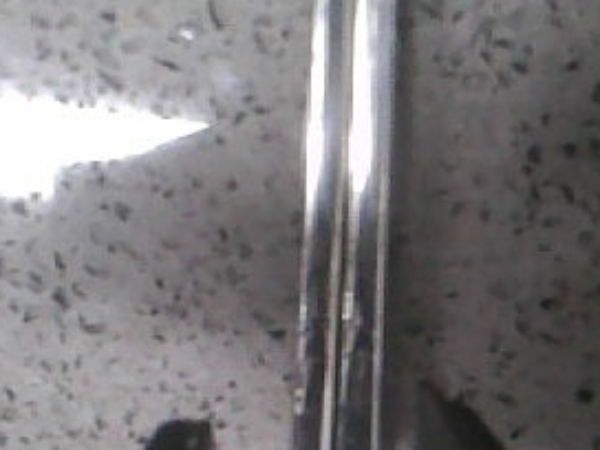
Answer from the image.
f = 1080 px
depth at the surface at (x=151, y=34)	14.4 cm
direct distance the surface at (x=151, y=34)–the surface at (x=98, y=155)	1.8 cm
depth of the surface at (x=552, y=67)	14.1 cm
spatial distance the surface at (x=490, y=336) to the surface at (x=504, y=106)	3.2 cm
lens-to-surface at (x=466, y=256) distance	14.9 cm
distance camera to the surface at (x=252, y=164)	14.7 cm
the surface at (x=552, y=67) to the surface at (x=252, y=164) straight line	4.2 cm
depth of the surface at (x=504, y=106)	14.3 cm
